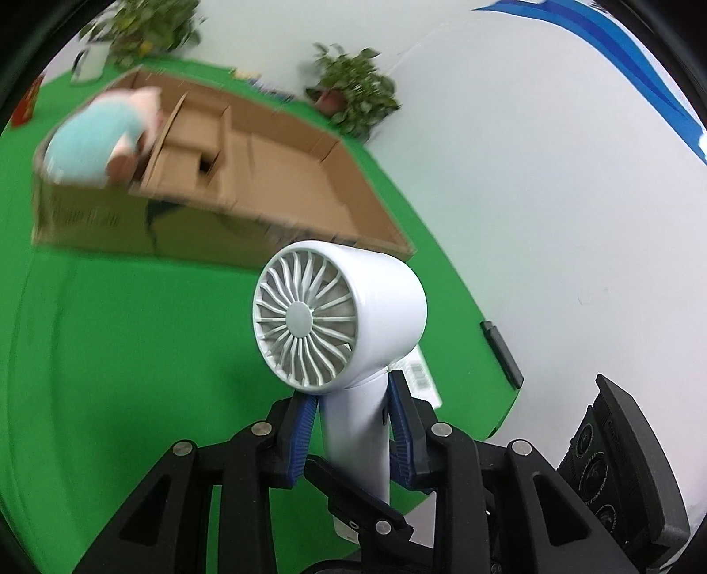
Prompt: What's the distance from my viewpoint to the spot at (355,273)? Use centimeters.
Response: 8.7 centimeters

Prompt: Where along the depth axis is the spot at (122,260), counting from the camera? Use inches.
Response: 6.6 inches

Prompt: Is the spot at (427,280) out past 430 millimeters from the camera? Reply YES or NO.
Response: YES

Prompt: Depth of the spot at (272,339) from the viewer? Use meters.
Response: 0.101 meters

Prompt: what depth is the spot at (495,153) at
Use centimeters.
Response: 65.2 centimeters

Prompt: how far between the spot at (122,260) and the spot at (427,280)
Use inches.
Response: 20.7 inches

